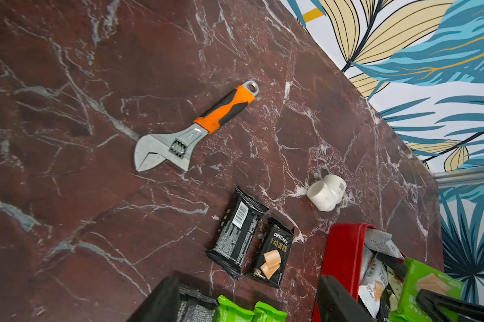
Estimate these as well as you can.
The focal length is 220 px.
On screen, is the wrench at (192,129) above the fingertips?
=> Yes
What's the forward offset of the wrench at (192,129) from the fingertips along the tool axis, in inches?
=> Approx. 7.3 in
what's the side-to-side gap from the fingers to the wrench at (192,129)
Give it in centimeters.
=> 6.4 cm left
